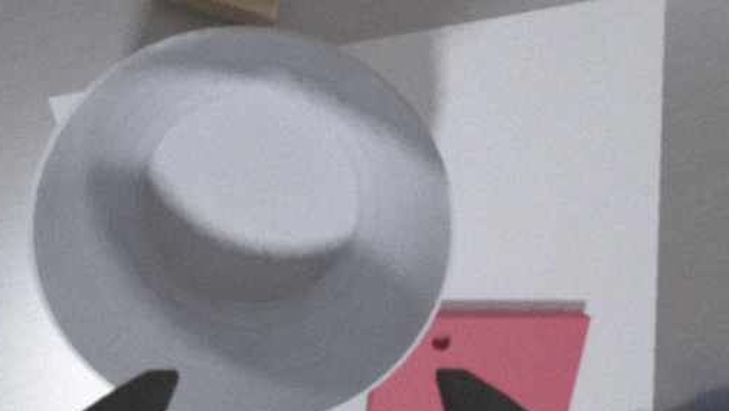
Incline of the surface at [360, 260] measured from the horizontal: 67 degrees
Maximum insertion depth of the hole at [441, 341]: 6 mm
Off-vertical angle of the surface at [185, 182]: 90 degrees
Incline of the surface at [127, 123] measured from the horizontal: 74 degrees
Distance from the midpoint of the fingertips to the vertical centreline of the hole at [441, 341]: 99 mm
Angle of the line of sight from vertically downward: 18 degrees
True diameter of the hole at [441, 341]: 10 mm
